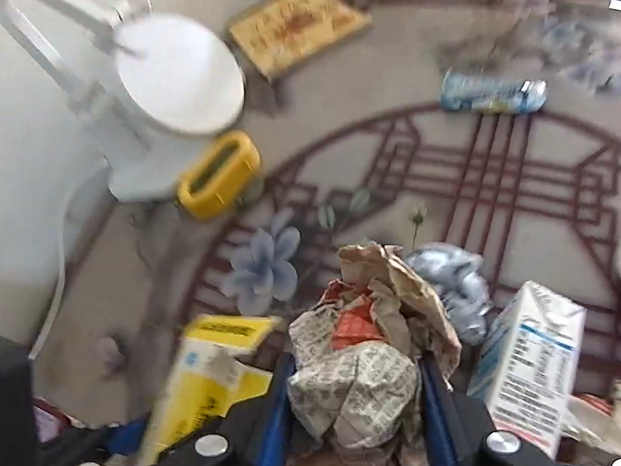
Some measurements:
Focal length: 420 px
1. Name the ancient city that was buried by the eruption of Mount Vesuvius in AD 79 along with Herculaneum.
Pompeii was buried along with Herculaneum.
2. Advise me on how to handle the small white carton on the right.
Grip it gently by its sides so that it doesn't get crushed or leak.
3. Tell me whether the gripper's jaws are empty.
No, they're holding crumpled paper.
4. Give the depth of the white lamp at pixel 176,95 relative to the camera. Give it in m. Reply in plain English.
The depth is 0.378 metres.
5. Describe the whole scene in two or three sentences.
A gripper holds a crumpled piece of printed paper above a table surface decorated with flowers and dark red lattice lines. Around it are a small white carton, a crumpled silvery item, a yellow package and a blue-and-white item. A white lamp-like object and a yellow device sit toward the upper left.
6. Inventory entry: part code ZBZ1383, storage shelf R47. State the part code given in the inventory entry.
The part code is ZBZ1383.
7. Report the point-to-point distance between the object at pixel 491,91 and the object at pixel 217,174. Give it in m. Reply in plain English.
Looks like 0.256 metres.
